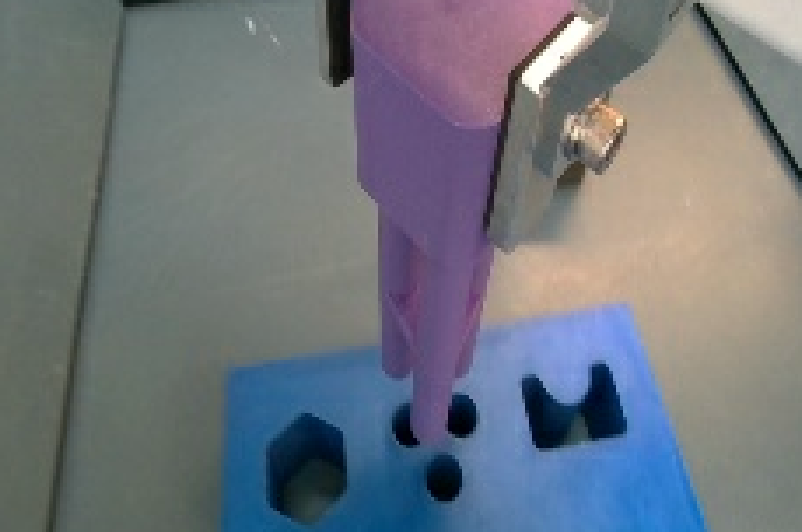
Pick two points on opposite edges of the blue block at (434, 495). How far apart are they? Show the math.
True span ~ 22.7 cm
Endpoints: (225, 495), (691, 495)
Span in pixels = 691 - 225 = 466 px
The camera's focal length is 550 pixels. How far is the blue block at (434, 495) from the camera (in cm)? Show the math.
Distance = focal length * true span / span in pixels = 550 * 22.7 / 466 = 26.8 cm
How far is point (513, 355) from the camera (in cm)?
29.9
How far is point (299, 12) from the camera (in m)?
0.514
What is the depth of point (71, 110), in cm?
41.7
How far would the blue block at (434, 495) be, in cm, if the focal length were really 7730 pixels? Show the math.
Distance = focal length * true span / span in pixels = 7730 * 22.7 / 466 = 376.5 cm
